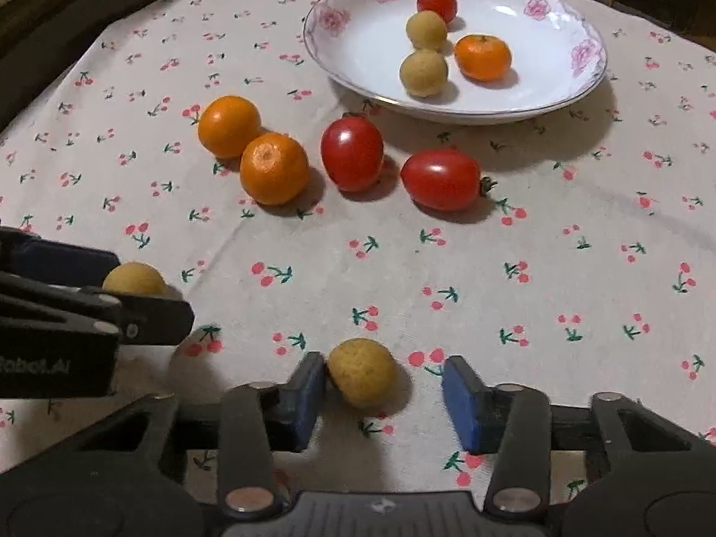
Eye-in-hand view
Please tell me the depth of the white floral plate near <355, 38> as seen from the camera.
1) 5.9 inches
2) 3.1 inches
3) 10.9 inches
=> 3
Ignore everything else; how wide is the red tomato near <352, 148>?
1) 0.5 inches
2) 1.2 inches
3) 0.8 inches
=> 2
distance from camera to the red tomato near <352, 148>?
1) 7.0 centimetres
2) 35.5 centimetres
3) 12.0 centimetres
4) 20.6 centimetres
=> 4
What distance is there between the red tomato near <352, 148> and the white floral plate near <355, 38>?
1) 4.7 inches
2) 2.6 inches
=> 1
